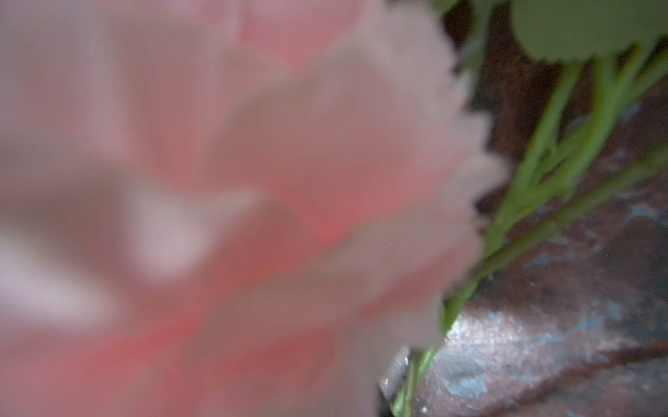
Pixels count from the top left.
1. The spot at <503, 130> — depth? Use centimeters.
The estimated depth of the spot at <503, 130> from the camera is 7.6 cm.
2. Please tell me the depth of the spot at <590, 405> as seen from the camera. Use centimeters.
The z-distance from the camera to the spot at <590, 405> is 8.0 cm.
3. is the spot at <555, 249> further away than 14 cm from cam
Reply YES or NO.
NO
4. Is the spot at <548, 397> nearer the camera than the spot at <304, 398>, or is it the reverse?
In the comparison between the spot at <548, 397> and the spot at <304, 398>, the closer to the camera is the spot at <304, 398>.
5. Estimate the distance from the camera to the spot at <490, 197>. Use centimeters.
The distance from the camera to the spot at <490, 197> is 8.2 cm.
6. How much distance separates the camera from the spot at <562, 301>? Use centimeters.
Looking through the camera, the spot at <562, 301> is about 7.8 cm away.
7. Calculate the distance from the spot at <548, 397> to the spot at <562, 301>. Use centimeters.
distance from the spot at <548, 397> to the spot at <562, 301> is roughly 3.7 cm
